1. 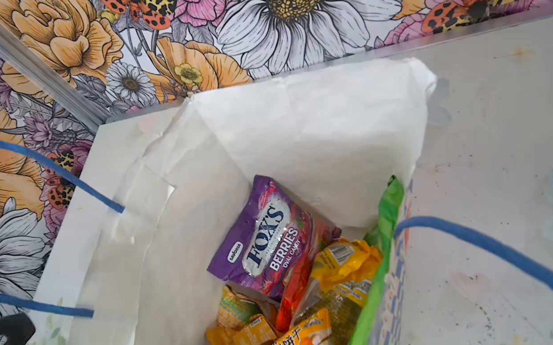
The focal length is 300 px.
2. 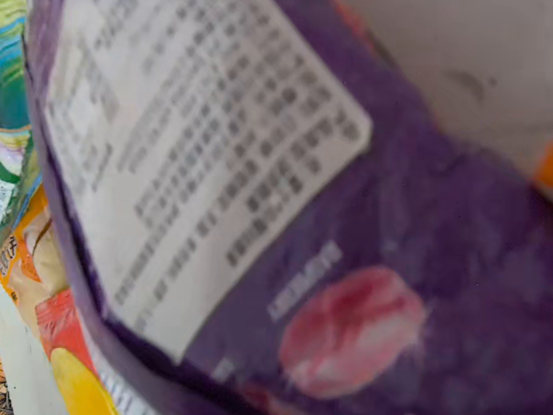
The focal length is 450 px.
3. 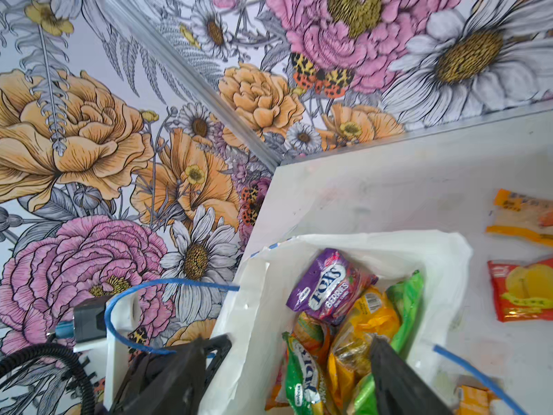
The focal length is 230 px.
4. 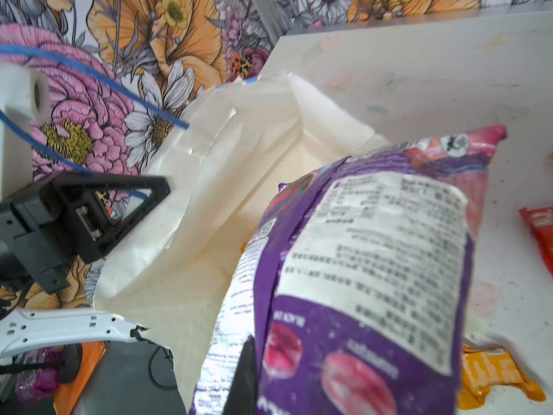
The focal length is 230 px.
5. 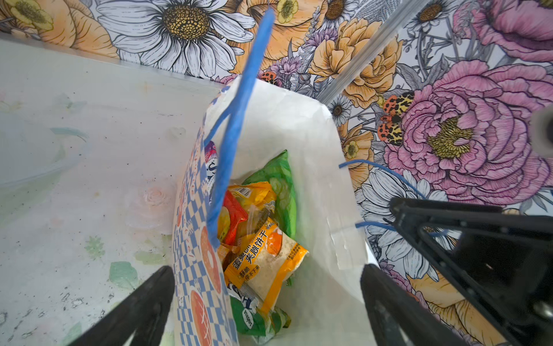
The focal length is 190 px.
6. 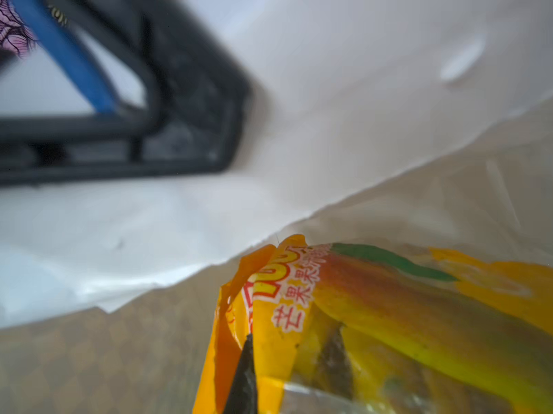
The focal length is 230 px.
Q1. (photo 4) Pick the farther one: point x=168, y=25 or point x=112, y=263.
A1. Point x=168, y=25

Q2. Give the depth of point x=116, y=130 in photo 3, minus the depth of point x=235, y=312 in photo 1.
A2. 28.1 centimetres

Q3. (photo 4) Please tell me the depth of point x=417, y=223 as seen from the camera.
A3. About 7.7 centimetres

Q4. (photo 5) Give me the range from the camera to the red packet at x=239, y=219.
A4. About 30.7 centimetres

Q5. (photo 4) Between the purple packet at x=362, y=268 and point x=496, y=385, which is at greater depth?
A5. Point x=496, y=385

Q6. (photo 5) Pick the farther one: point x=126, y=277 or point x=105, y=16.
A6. Point x=105, y=16

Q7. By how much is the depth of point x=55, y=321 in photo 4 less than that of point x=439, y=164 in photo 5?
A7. 19.7 centimetres

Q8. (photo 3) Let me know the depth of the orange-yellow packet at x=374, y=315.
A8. About 34.7 centimetres

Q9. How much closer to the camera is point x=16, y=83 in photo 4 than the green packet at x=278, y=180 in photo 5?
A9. 22.9 centimetres

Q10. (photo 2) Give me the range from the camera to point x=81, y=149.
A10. About 8.6 centimetres

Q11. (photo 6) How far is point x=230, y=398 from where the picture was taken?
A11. About 5.9 centimetres

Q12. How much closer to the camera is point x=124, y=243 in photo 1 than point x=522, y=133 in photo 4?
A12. 15.9 centimetres

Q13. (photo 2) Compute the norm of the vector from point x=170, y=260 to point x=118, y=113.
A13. About 2.5 centimetres

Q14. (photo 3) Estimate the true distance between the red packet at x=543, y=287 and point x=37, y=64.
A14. About 96.6 centimetres

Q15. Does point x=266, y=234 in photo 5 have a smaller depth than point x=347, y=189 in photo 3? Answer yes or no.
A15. Yes

